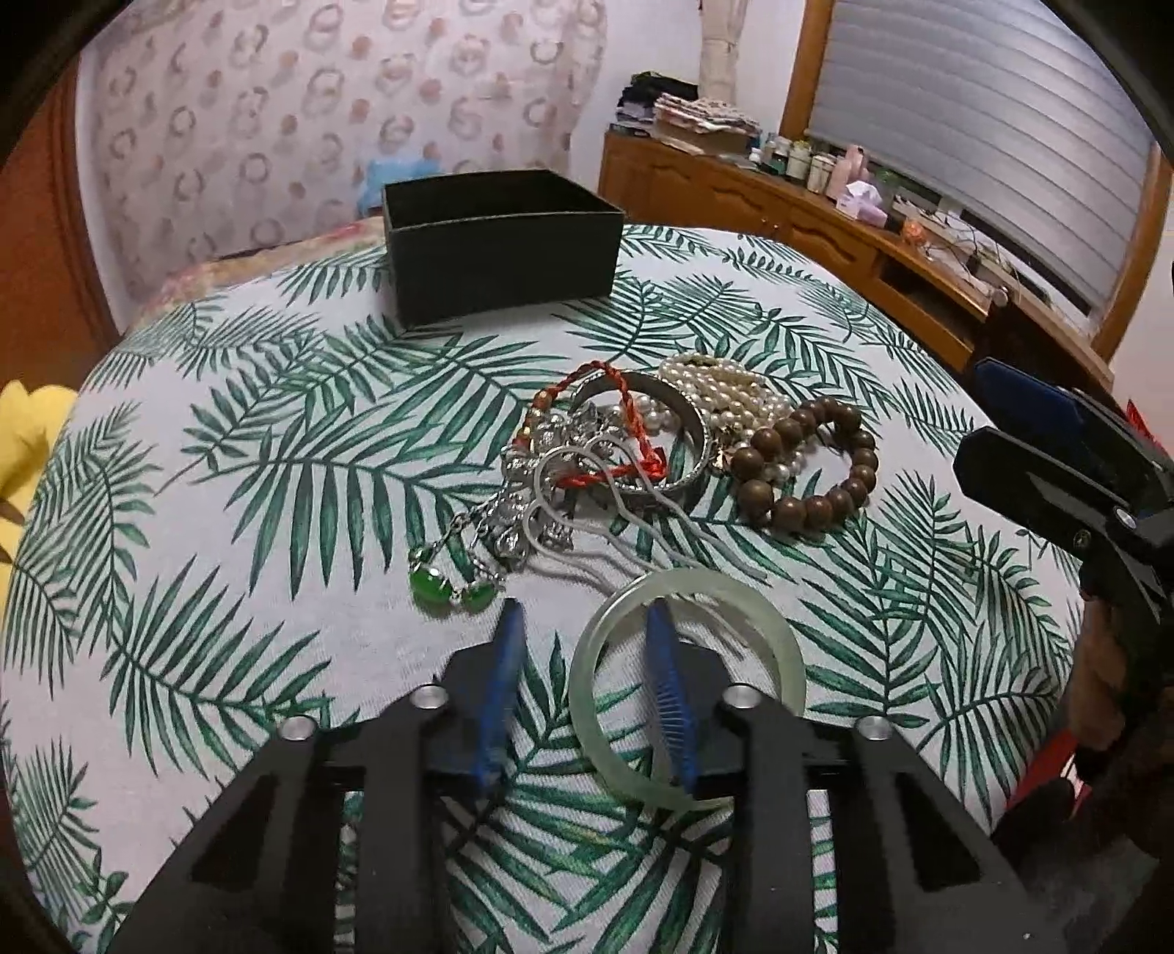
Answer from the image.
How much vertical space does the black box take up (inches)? about 2.2 inches
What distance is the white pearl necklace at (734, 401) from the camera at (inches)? about 7.5 inches
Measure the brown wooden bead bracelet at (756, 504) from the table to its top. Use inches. about 0.7 inches
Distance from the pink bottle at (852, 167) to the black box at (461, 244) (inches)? about 61.2 inches
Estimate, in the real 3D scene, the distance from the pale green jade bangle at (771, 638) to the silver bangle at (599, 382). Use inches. about 4.6 inches
